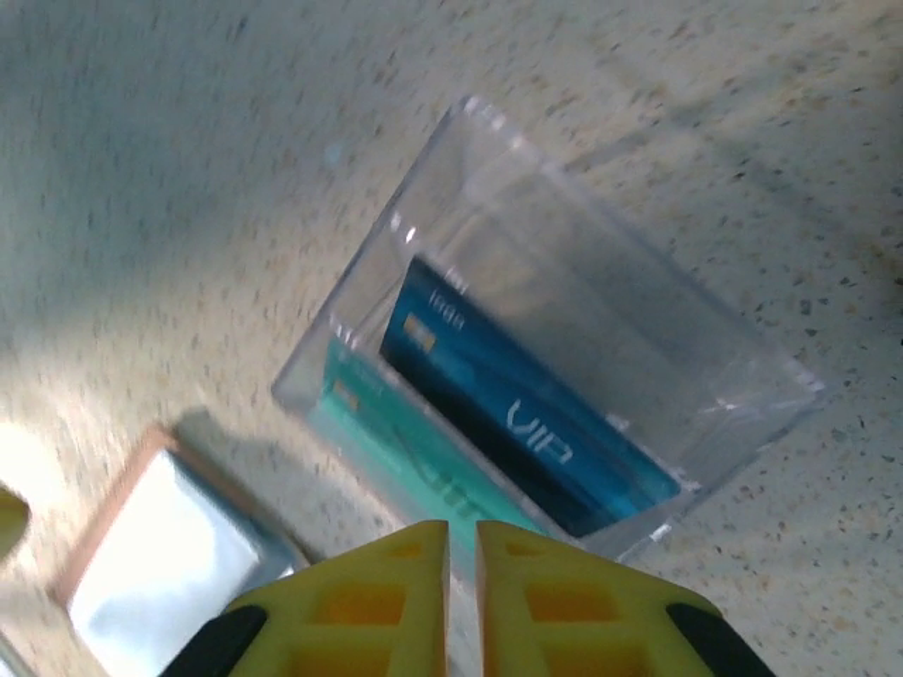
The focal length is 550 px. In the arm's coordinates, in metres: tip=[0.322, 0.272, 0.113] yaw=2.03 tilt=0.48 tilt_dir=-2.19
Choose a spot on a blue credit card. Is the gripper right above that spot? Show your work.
Blue credit card: pixel (569, 459)
Where the gripper would land: (514, 460)
Error right in the picture ≈ 0.015 m
Error up in the picture ≈ 0.003 m
Picture right, in the arm's axes = (cos(yaw), sin(yaw)) = (cos(2.03), sin(2.03)) = (-0.443, 0.896)
Picture up, in the arm's axes = (-sin(yaw), cos(yaw)) = (-0.896, -0.443)
Move = error right * picture right + error up * picture up = 0.015 * (-0.443, 0.896) + 0.003 * (-0.896, -0.443) = (-0.009, 0.012) m
New position = tip + move = (0.322, 0.272) + (-0.009, 0.012) = (0.313, 0.284) m
Distance to move = sqrt((-0.009)^2 + 0.012^2) = 0.015 m
Lined up (within 0.02 m)? 0.015 < 0.02, so yes
